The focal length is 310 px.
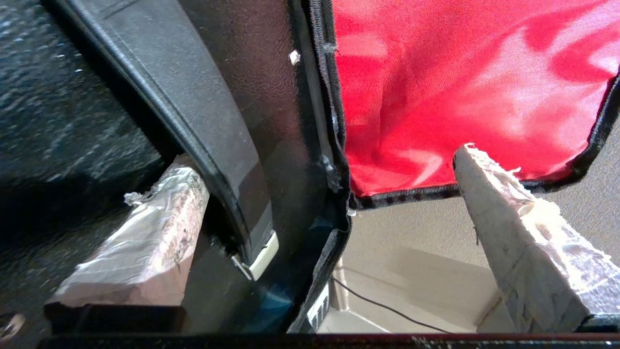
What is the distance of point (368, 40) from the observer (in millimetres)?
189

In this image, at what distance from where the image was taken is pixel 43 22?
83 mm

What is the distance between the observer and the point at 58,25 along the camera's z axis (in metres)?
0.085

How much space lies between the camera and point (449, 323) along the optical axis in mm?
511

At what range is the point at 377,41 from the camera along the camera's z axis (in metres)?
0.189

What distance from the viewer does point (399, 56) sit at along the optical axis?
0.642ft

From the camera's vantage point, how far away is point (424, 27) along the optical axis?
180mm

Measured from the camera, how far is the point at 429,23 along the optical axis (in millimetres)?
178
